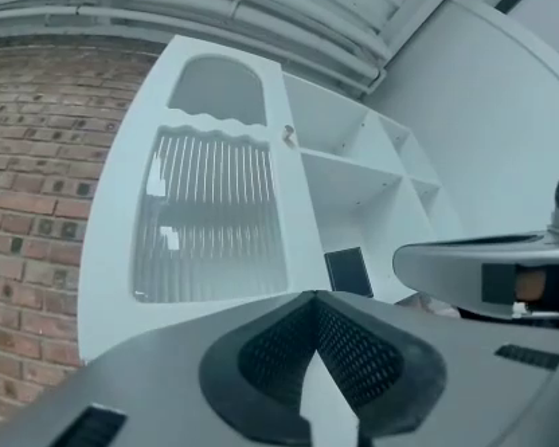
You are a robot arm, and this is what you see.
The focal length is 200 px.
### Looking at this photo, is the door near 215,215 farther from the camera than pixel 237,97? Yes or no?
no

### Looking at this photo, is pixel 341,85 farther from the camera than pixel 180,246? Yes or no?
yes

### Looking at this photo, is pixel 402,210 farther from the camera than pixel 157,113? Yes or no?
yes

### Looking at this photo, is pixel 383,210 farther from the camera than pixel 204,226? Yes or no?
yes

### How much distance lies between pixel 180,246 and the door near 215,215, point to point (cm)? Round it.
6

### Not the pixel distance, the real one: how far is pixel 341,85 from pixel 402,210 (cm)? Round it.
114

